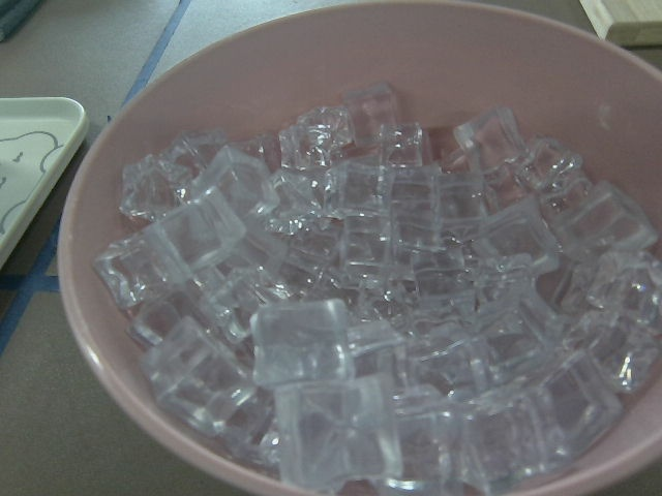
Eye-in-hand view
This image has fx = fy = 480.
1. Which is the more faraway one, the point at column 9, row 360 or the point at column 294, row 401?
The point at column 9, row 360 lies farther out.
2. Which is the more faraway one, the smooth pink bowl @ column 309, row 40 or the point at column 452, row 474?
The smooth pink bowl @ column 309, row 40 lies farther out.
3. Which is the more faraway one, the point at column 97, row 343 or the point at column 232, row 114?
The point at column 232, row 114 lies farther out.
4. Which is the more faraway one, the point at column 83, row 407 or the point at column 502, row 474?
The point at column 83, row 407 lies farther out.
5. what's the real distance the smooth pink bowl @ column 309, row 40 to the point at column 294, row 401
Straight line: 16.0 centimetres.
